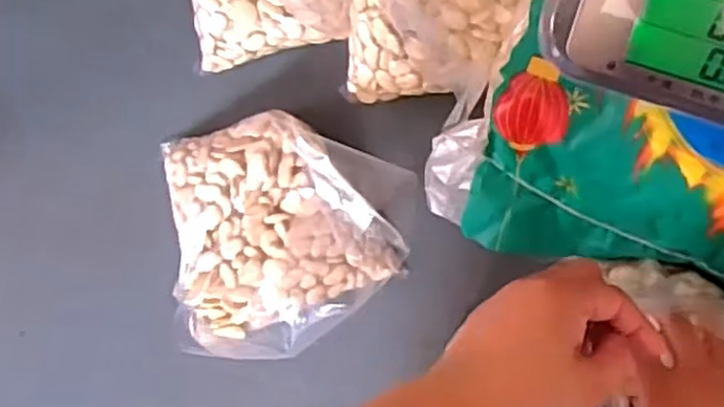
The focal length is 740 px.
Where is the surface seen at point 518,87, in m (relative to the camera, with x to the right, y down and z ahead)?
(0.104, -0.077, 0.474)

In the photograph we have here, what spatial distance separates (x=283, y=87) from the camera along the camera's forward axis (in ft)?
2.185

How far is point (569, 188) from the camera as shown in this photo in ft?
1.693

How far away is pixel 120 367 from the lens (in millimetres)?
904

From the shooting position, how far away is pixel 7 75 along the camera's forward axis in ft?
2.463

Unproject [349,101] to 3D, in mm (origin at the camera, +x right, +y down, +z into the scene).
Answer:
(-9, -90, 644)

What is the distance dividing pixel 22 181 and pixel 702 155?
0.651 metres

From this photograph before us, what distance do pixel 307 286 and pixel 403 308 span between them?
96 millimetres

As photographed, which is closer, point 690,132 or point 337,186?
point 690,132

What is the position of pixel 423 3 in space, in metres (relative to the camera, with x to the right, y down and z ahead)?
(0.048, -0.156, 0.562)

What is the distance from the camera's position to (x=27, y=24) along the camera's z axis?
73.9 cm

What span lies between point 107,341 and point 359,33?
50.4 cm

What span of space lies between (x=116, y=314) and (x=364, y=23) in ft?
1.610

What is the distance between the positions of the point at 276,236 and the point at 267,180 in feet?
0.150

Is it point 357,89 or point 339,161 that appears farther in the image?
point 357,89

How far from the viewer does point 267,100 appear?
26.17 inches

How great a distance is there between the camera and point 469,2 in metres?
0.556

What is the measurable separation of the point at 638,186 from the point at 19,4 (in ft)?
1.954

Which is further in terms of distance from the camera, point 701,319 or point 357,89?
point 357,89

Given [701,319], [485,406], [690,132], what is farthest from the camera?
[701,319]

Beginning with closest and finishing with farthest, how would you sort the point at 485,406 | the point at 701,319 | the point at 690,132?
the point at 485,406, the point at 690,132, the point at 701,319

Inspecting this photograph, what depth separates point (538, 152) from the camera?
502 millimetres

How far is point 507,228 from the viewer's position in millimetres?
558
